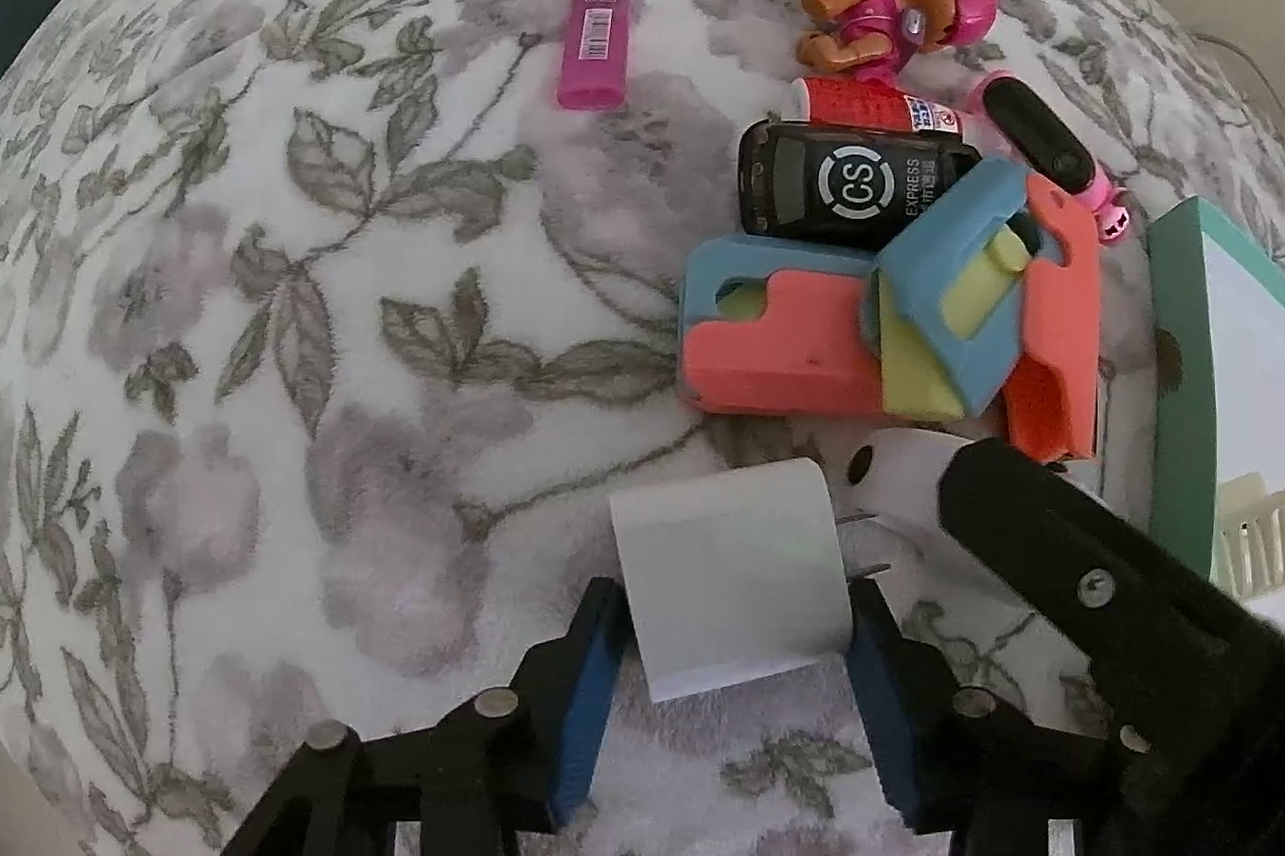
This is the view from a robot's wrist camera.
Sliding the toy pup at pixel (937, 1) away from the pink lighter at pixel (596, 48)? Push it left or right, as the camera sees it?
right
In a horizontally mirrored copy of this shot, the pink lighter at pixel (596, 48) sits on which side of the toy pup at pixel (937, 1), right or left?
right
